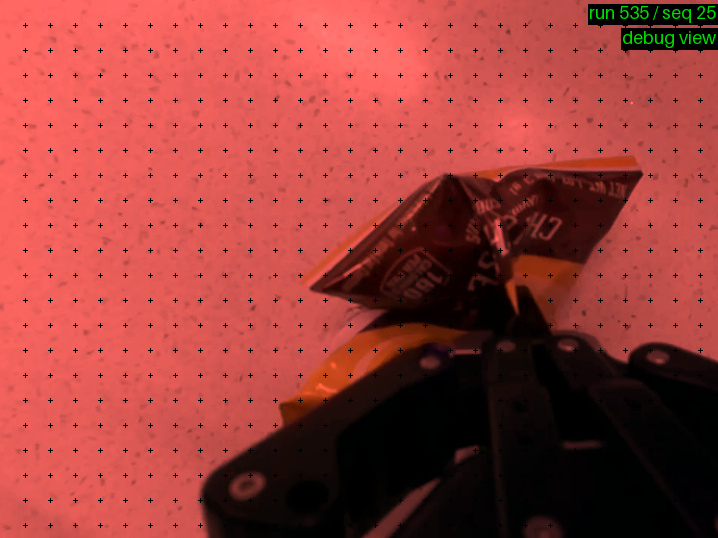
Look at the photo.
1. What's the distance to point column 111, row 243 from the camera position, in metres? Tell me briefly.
I'd say 0.230 metres.
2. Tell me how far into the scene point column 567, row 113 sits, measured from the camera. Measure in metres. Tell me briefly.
About 0.210 metres from the camera.
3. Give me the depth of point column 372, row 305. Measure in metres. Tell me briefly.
I'd estimate 0.168 metres.
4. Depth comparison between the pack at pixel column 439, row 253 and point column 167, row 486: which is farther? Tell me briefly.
Point column 167, row 486 is farther.
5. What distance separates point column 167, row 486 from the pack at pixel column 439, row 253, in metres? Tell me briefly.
Around 0.159 metres, point to point.
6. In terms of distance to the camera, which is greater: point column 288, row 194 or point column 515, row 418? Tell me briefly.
It would be point column 288, row 194.
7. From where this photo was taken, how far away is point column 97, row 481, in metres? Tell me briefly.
Maybe 0.237 metres.
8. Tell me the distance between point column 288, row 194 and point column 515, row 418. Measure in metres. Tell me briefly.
Around 0.152 metres.
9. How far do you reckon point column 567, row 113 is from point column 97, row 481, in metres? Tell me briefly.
Somewhere around 0.243 metres.
